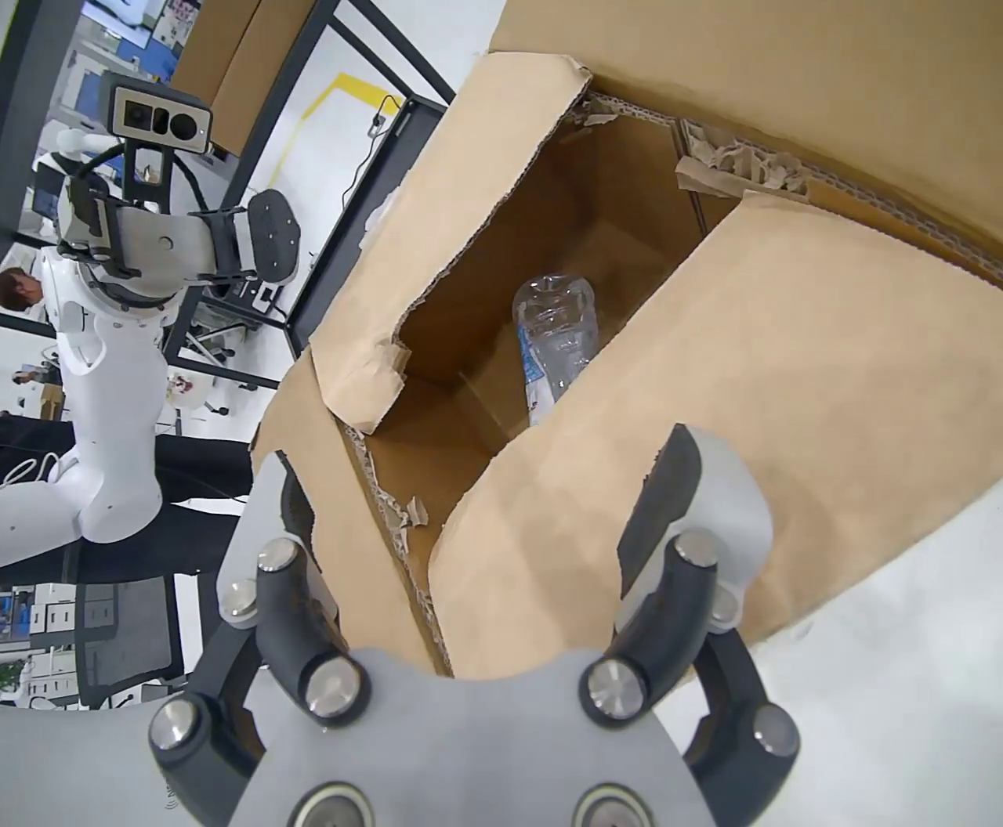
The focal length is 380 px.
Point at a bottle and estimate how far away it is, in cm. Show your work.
Position in the image: (552, 308)
Edges: (521, 353), (597, 341)
Apparent size = sqrt((597 - 521)^2 + (353 - 341)^2) = 77 px
Actual size: about 6.0 cm
Distance = focal length * actual size / apparent size = 380 * 6.0 / 77 = 29.6 cm
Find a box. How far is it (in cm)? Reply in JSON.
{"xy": [837, 352], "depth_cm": 10.1}
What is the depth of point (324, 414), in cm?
26.5
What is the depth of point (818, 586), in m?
0.095
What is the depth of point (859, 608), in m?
0.196
